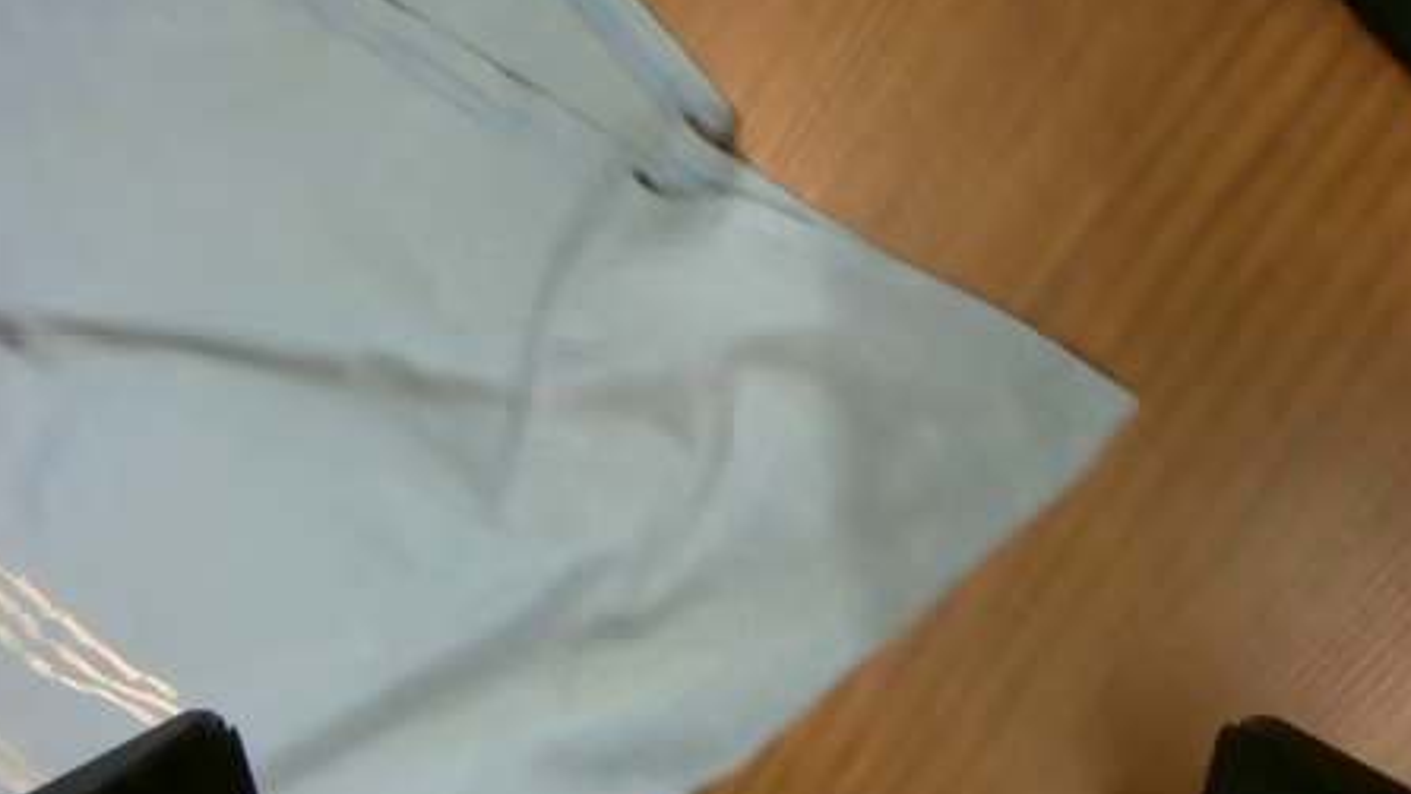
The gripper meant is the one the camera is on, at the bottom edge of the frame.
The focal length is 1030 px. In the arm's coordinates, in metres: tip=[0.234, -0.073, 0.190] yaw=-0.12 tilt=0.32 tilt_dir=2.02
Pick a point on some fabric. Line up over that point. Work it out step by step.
Fabric: at (324, 397)
Spot straight below the gripper: (855, 408)
Error right in the image ≈ -0.168 m
Error up in the image ≈ -0.003 m
Image right, in the arm's axes = (cos(yaw), sin(yaw)) = (cos(-0.12), sin(-0.12)) = (0.993, -0.120)
Image up, in the arm's axes = (-sin(yaw), cos(yaw)) = (0.120, 0.993)
Move = error right * image right + error up * image up = -0.168 * (0.993, -0.120) + (-0.003) * (0.120, 0.993) = (-0.167, 0.017) m
Goal = tip + move = (0.234, -0.073) + (-0.167, 0.017) = (0.067, -0.056) m
Length of the move = sqrt((-0.167)^2 + 0.017^2) = 0.168 m
Lined up before the move (within 0.02 m)? 0.168 >= 0.02, so no
